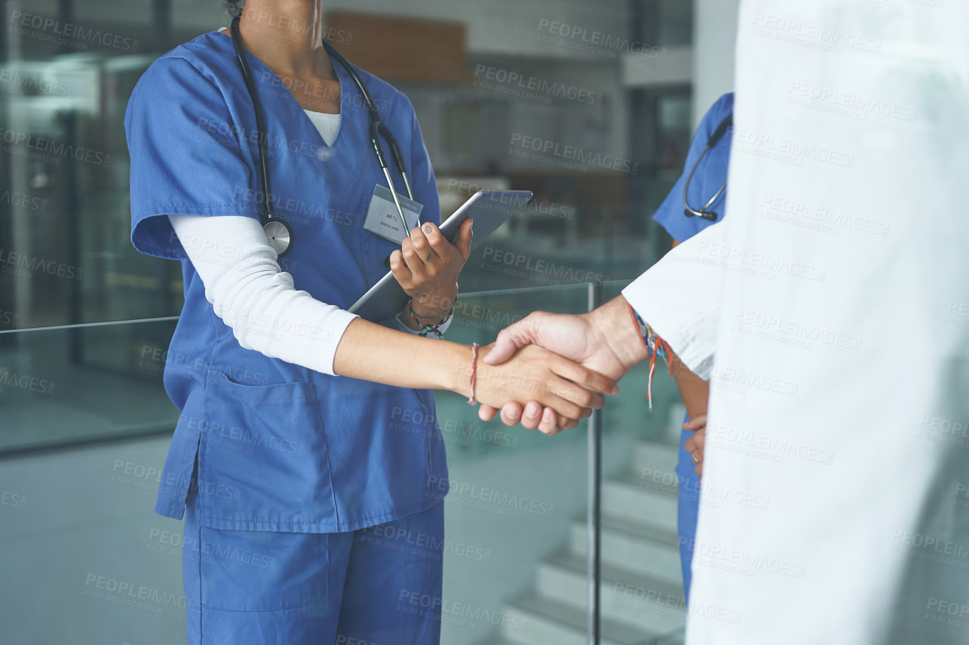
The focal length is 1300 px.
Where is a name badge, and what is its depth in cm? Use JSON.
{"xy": [390, 215], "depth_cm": 163.1}
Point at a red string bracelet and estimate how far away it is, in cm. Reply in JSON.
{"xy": [474, 373], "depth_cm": 153.7}
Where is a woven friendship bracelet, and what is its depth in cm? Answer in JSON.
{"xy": [652, 349], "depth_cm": 159.8}
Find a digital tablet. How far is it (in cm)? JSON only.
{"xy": [484, 226], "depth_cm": 168.4}
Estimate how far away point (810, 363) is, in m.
1.178
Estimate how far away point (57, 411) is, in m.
1.978
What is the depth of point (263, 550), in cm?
150.6
